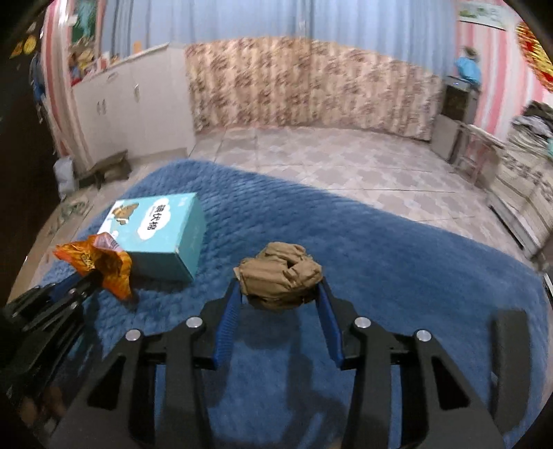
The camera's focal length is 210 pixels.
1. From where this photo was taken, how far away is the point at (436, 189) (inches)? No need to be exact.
approximately 52 in
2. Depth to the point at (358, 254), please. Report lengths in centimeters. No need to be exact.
approximately 20 cm
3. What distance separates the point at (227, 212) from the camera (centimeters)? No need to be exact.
approximately 24 cm
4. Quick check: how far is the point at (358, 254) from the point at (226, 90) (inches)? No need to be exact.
approximately 84 in
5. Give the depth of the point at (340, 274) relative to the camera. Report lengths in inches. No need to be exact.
approximately 7 in
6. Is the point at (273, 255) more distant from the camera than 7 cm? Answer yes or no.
yes
